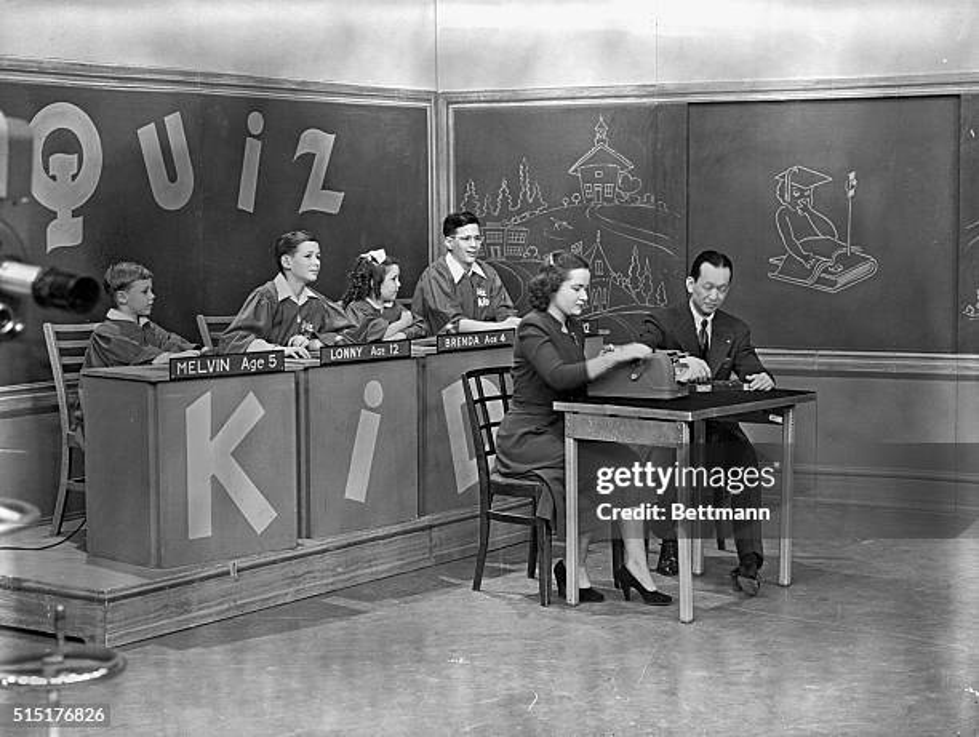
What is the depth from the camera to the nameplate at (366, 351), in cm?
657.0
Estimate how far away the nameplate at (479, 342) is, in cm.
722.3
